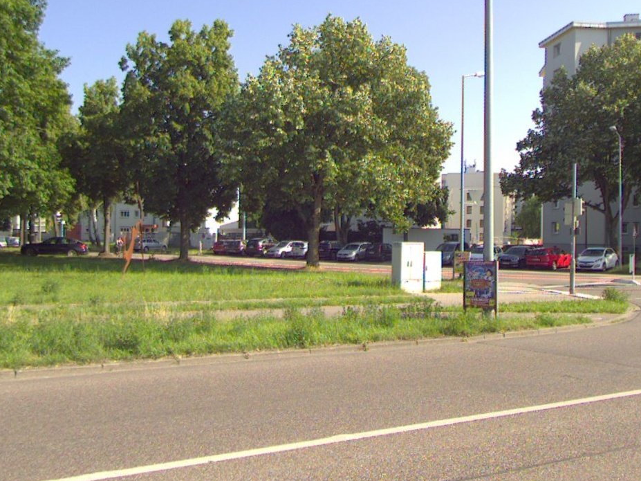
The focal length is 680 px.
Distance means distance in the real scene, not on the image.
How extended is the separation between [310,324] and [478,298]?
15.2 ft

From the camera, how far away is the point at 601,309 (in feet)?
51.9

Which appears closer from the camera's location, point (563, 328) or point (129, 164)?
point (563, 328)

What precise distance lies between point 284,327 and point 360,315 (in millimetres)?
2022

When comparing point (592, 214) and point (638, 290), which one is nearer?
point (638, 290)

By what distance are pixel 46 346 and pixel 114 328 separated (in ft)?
3.27

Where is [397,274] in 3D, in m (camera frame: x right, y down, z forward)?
(2.57, 1.09, 23.22)

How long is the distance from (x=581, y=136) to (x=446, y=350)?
48.1 metres

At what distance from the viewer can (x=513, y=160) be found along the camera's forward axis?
2423 inches

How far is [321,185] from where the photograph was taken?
113 feet

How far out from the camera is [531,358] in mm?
9180

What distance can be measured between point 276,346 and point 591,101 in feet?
183

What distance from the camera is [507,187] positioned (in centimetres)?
6138

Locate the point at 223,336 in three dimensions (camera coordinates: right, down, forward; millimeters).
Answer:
(-1352, 1274, 9346)

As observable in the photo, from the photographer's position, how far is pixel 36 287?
18.1 m

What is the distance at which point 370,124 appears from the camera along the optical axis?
2871 centimetres

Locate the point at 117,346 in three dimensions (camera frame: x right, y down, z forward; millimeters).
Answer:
(-2579, 1282, 8497)

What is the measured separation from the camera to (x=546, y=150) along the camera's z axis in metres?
58.9

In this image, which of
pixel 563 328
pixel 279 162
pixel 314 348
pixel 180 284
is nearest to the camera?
pixel 314 348

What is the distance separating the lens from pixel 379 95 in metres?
30.2

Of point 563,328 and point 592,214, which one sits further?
point 592,214

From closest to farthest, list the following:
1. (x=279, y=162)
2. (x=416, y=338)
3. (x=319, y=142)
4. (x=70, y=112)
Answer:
(x=416, y=338) → (x=319, y=142) → (x=279, y=162) → (x=70, y=112)

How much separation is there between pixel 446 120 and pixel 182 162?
47.0 feet
